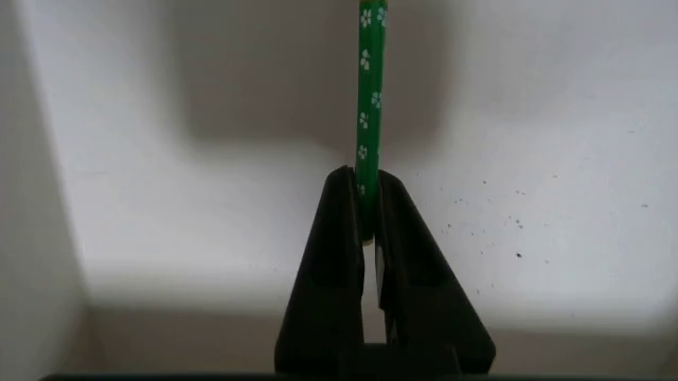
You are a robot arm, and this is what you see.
- How far away does the surface at (603, 256) sit from the point where this was shot? No need to be exact. Don't use digits.
- one hundred sixty-seven millimetres
- From this vantage point, how far off is the surface at (350, 127)? No need to be exact. Don't use digits.
- one hundred thirty-two millimetres
- Which lies at the greater depth: the surface at (226, 143) or the surface at (226, 356)?
- the surface at (226, 356)
- What's the depth of the surface at (235, 46) in this frame? No need to be exact. Don't use digits.
- one hundred nineteen millimetres
- Say how far the surface at (350, 127) is from the surface at (603, 256). No need to be exact. Don't use digits.
- one hundred thirty-nine millimetres
